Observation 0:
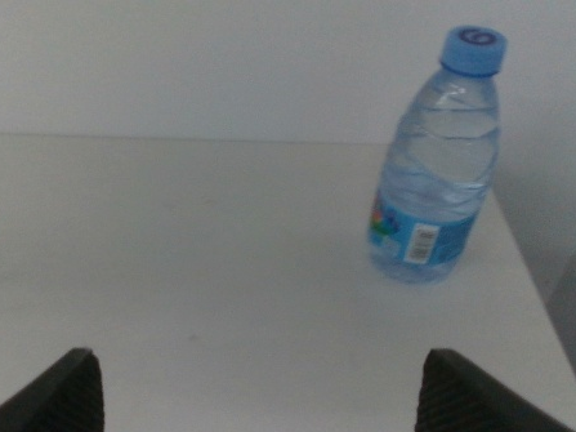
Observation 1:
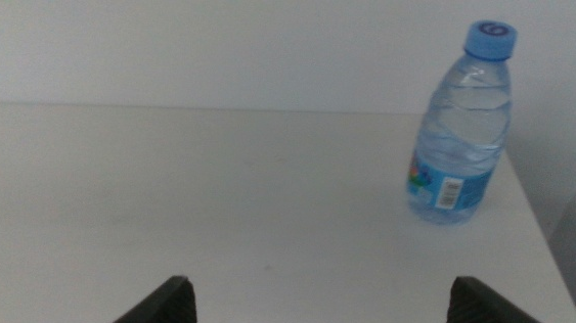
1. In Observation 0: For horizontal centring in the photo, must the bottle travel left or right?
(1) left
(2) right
1
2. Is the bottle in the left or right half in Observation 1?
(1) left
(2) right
2
